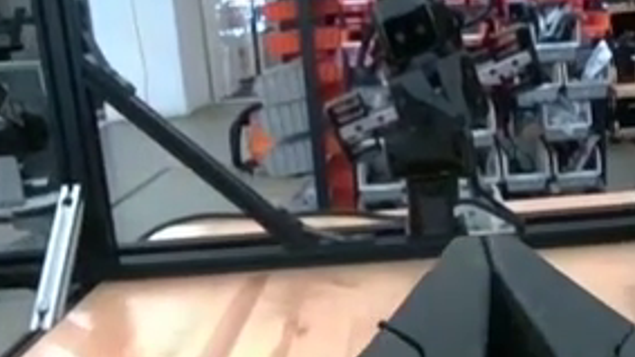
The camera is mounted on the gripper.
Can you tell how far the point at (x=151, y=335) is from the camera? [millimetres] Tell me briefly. Close to 647mm.
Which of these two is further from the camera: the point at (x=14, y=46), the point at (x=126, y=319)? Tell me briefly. The point at (x=14, y=46).
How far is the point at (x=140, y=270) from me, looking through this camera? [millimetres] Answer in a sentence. The camera is 787mm from the point at (x=140, y=270).
